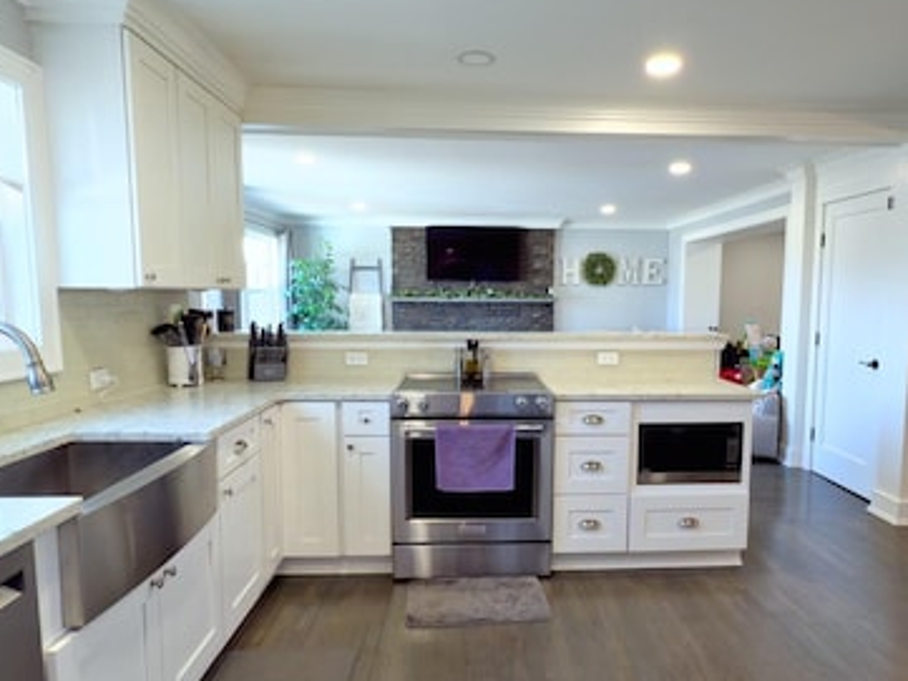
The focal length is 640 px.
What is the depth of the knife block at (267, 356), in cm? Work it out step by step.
Edge pixels: (269, 326), (268, 382)
Actual span: about 29.5 cm
Span in pixels = sqrt((269 - 268)^2 + (382 - 326)^2) = 56 px
Depth = focal length * actual span / span in pixels = 640 * 29.5 / 56 = 337.1 cm
